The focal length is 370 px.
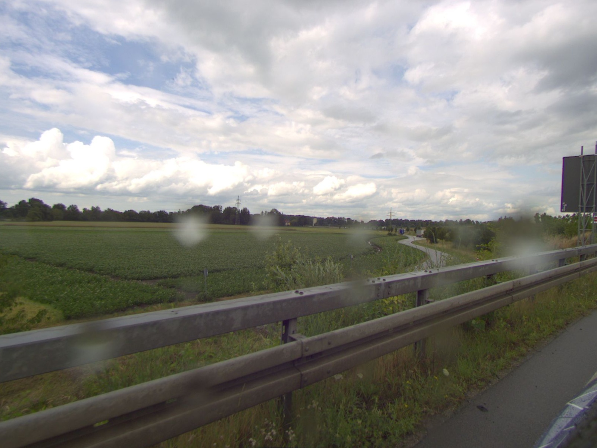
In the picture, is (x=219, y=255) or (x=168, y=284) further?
(x=219, y=255)

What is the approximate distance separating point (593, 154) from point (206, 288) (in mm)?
23987

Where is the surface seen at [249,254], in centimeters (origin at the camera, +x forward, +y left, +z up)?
(6201, 834, -499)

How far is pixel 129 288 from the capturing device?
94.9 ft

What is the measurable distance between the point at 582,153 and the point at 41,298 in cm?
3179

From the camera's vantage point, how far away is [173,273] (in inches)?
1543

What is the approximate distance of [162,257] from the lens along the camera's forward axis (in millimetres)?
54011

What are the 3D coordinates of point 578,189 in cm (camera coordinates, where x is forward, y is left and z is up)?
(1738, -1266, 151)

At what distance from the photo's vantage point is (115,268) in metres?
42.2

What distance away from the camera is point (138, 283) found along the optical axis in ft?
101

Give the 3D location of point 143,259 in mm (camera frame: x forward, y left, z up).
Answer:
(50920, 21787, -4770)

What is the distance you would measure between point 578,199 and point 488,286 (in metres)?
10.9

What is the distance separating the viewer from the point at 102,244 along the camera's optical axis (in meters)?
74.8

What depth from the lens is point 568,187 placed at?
1768 centimetres

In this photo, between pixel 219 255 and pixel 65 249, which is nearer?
pixel 219 255

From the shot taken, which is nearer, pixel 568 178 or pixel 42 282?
pixel 568 178

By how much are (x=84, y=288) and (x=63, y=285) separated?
148cm

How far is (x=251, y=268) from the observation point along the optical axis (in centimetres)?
4572

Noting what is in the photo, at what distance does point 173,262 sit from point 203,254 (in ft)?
35.2

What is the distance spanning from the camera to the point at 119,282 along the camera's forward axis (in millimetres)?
30763

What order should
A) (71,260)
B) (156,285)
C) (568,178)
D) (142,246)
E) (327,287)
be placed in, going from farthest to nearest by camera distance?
(142,246) → (71,260) → (327,287) → (156,285) → (568,178)

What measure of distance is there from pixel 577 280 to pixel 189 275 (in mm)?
37785

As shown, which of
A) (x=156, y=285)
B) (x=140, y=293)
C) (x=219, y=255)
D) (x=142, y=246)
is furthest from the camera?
(x=142, y=246)
